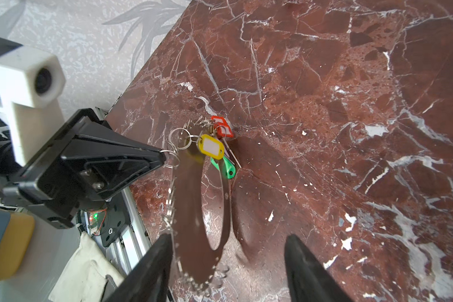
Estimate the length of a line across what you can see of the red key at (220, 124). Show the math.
Actual span ≈ 3.8 cm
Edges: (217, 115), (226, 137)
Apparent span = √((226 - 217)² + (137 - 115)²) = 24 px
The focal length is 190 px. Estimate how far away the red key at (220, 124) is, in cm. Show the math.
Distance from the camera = focal length × actual span / apparent span = 190 × 3.8 / 24 = 30.1 cm
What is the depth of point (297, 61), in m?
0.308
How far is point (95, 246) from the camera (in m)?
0.374
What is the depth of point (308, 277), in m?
0.066
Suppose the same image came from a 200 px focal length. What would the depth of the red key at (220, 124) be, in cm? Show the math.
Distance from the camera = focal length × actual span / apparent span = 200 × 3.8 / 24 = 31.7 cm
